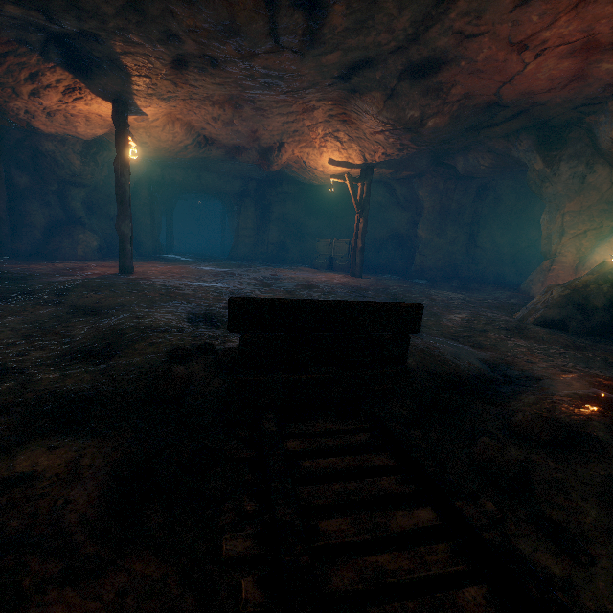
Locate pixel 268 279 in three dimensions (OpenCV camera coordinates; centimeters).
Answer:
(-130, -94, 1056)

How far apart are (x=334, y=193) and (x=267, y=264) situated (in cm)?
646

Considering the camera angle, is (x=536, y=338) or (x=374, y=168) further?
(x=374, y=168)

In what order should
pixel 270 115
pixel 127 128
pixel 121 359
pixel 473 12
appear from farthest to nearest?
pixel 270 115 → pixel 127 128 → pixel 473 12 → pixel 121 359

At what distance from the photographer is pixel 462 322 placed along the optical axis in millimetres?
5480

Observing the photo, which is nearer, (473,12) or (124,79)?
(473,12)

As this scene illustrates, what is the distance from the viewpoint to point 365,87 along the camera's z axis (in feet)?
24.2

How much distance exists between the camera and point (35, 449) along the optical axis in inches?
59.4

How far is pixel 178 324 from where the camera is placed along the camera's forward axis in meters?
3.70

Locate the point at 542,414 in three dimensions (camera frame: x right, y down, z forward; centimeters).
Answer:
(167, 76, 217)

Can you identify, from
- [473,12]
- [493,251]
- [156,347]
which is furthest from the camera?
[493,251]

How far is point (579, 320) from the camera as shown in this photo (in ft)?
17.0

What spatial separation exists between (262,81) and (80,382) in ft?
25.2

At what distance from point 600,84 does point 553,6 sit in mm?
3838

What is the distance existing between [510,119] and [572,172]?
2552mm

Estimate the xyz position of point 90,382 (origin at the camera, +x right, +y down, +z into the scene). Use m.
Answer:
(-1.54, 0.54, 2.19)

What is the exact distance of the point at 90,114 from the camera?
9.99 metres

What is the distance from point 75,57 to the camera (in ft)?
23.2

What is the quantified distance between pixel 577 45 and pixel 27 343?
9.51 m

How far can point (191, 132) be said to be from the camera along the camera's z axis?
38.9ft

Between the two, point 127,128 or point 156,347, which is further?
point 127,128

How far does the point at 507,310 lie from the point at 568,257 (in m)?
3.70

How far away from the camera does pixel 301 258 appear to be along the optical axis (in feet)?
67.1
